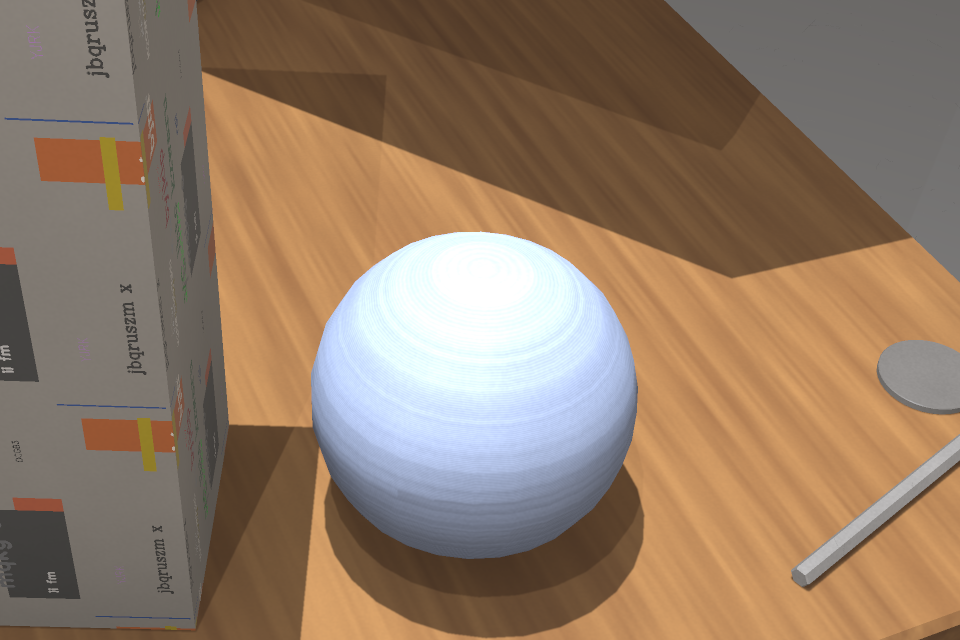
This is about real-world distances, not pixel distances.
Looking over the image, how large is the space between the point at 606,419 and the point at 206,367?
81 mm

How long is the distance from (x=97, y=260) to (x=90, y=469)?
1.91 inches

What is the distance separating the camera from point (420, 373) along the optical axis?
0.889ft

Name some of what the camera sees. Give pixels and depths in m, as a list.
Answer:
- coin (922,375): 0.362 m

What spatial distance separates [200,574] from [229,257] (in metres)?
0.110

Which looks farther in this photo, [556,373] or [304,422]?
[304,422]

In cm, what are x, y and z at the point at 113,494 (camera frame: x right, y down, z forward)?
(-6.6, 3.2, 26.8)

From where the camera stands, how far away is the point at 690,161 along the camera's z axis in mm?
430

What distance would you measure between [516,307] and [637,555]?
0.072m

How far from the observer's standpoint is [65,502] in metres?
0.269

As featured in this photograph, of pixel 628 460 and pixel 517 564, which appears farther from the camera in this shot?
pixel 628 460

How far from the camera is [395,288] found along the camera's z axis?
0.923 feet

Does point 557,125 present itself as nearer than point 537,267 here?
No

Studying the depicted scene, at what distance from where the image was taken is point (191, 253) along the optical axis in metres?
0.272

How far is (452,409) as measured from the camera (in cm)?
26.9

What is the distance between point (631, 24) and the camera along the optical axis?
49.0 cm

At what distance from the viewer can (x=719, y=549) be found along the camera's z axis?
31.9cm

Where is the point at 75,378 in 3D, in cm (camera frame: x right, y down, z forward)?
(-6.8, 1.0, 24.9)
